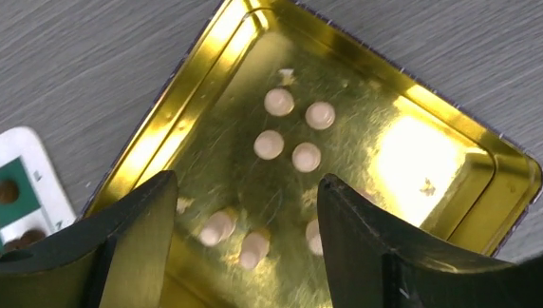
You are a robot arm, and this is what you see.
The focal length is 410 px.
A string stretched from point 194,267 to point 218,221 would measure 3 centimetres.
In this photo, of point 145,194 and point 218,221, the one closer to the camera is point 145,194.
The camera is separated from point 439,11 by 23 centimetres.
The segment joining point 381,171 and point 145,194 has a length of 16 centimetres.
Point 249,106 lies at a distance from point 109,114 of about 9 centimetres.
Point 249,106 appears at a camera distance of 25 centimetres.
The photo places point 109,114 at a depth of 26 centimetres.
